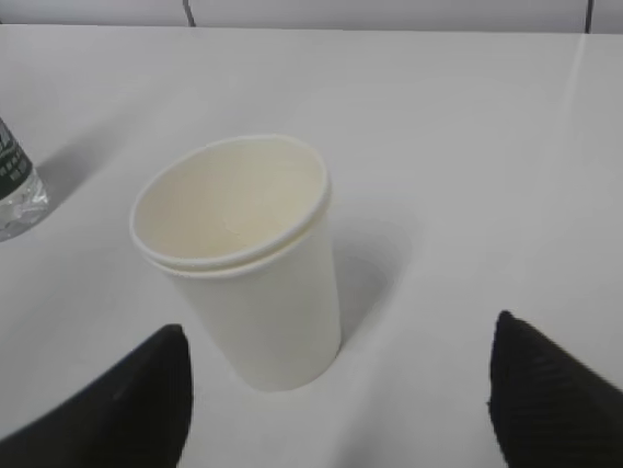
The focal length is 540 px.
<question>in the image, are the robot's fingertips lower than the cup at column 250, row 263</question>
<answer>Yes.</answer>
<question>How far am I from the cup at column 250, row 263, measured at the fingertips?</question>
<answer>2.4in.</answer>
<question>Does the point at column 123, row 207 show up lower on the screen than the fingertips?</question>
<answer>No.</answer>
